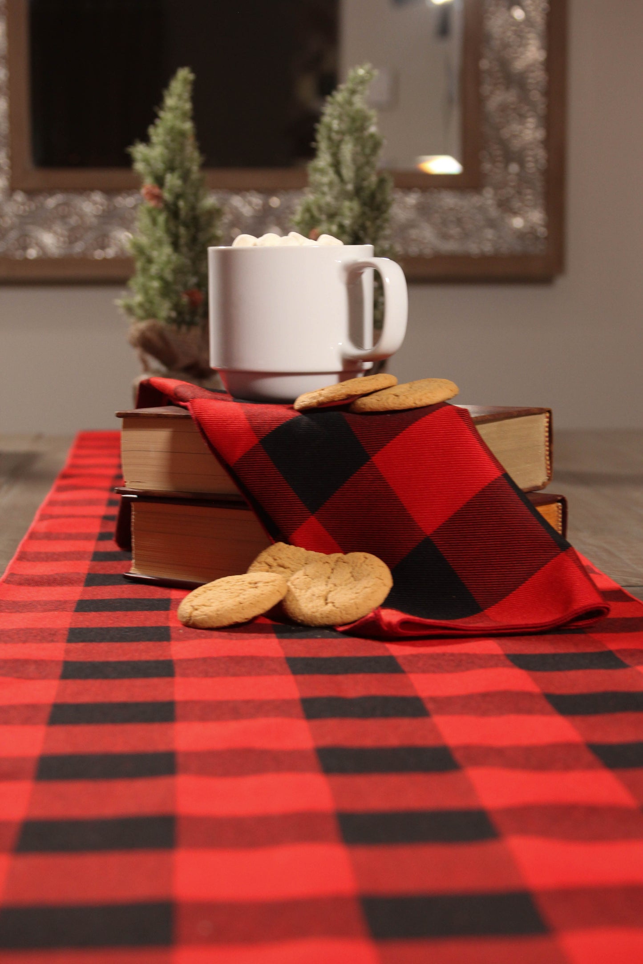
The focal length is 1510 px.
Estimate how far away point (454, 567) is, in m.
0.819
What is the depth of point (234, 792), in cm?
61.7
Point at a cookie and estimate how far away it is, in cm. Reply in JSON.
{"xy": [408, 395], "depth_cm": 84.2}
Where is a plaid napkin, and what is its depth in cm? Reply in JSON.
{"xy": [401, 513], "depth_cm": 82.7}
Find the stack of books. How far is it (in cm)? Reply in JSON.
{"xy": [221, 518], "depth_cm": 86.9}
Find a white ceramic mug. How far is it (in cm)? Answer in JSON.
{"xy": [299, 317], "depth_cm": 86.6}
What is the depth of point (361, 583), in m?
0.801
